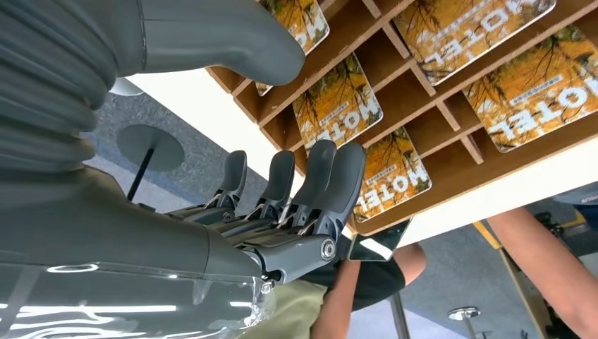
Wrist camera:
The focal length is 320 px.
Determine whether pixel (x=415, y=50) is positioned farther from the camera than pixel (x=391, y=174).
nope
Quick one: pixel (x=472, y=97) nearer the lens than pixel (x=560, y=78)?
nope
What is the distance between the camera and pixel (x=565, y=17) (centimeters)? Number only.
14.3
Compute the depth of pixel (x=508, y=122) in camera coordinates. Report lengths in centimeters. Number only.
16.5
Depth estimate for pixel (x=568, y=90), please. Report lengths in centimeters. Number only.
15.1
